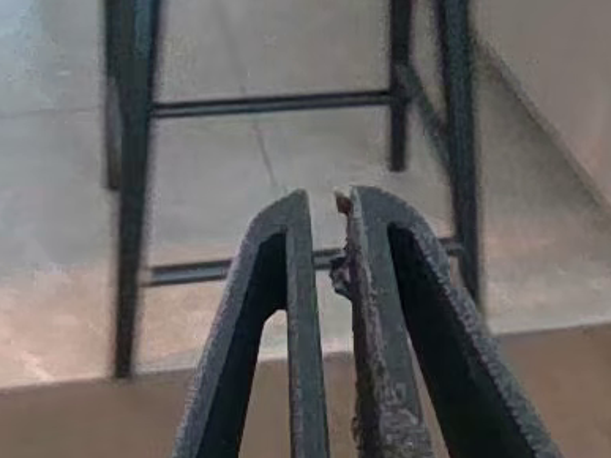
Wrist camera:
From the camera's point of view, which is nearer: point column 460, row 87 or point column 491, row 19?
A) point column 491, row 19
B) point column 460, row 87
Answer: B
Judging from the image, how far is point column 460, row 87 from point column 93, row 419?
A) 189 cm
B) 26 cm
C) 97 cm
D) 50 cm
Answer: D
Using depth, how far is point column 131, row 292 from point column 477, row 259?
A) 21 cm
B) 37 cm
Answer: B
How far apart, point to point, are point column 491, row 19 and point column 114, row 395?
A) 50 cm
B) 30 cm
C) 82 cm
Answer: C
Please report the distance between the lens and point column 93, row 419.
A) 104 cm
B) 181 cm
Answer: A
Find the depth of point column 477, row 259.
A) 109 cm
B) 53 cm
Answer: A
